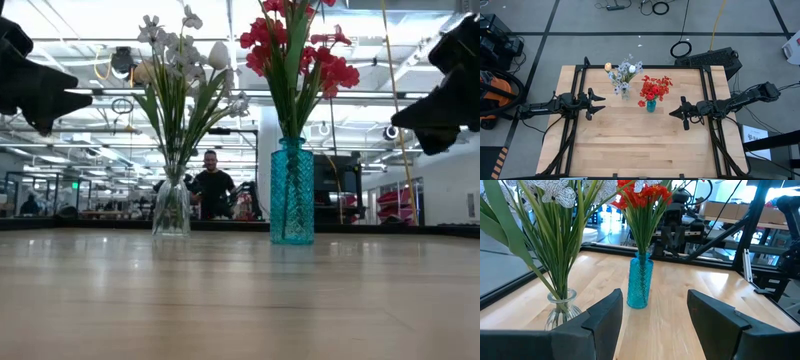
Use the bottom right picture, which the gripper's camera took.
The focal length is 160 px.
**Order the blue vase at [640, 282] and the point at [563, 285] by distance to the camera: which is closest?**
The point at [563, 285].

**Order the point at [535, 192] and the point at [640, 282] by distance to the camera: which is closest?**
The point at [535, 192].

**Order the point at [683, 227] and the point at [648, 353] by distance to the camera: which is closest?**
The point at [648, 353].

**Order the point at [718, 298] and the point at [769, 190] by distance to the camera: which is closest?**
The point at [718, 298].

**Calculate the distance from the blue vase at [640, 282] to the point at [769, 190].**
63.3 cm.

**How long would a straight line from the point at [683, 227] to the point at [648, 353] be?**
36.3 cm.

